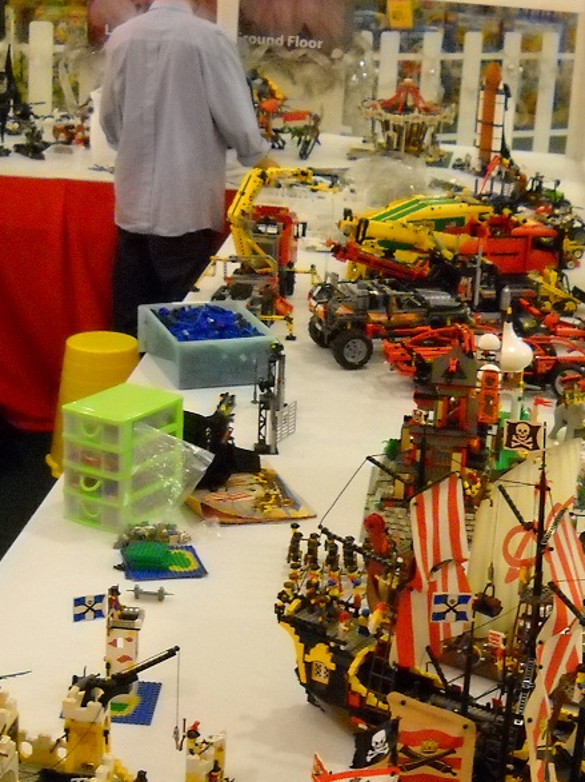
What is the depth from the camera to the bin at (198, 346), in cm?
394.8
